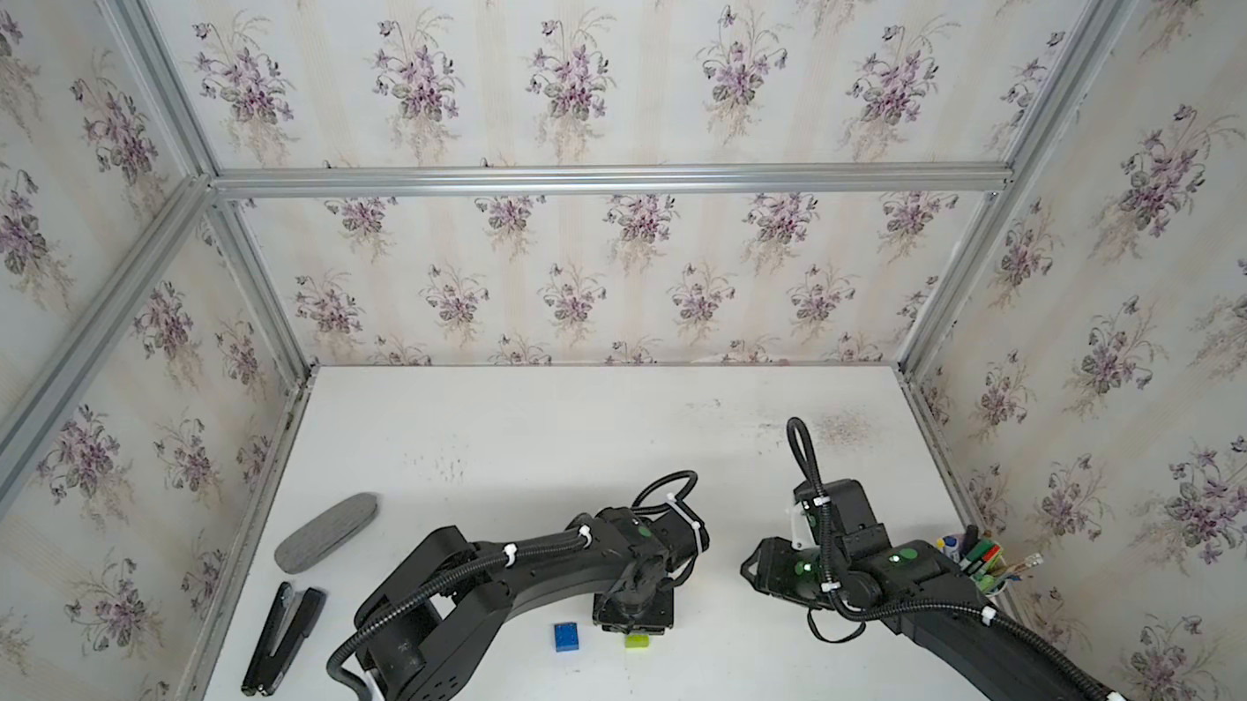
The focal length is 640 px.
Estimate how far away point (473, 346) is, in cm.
122.4
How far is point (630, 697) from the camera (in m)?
0.841
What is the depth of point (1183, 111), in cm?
73.0
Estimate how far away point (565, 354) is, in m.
1.235
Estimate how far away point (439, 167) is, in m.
0.966
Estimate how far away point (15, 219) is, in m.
0.652
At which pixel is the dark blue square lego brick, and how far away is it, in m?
(566, 632), 0.877 m
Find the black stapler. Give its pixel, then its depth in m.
(296, 609), 0.887 m
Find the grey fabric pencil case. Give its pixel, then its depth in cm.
(320, 531), 95.2 cm
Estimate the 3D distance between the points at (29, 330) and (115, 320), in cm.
7.5
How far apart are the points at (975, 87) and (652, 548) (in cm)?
79.1
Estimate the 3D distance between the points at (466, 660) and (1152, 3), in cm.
105.3
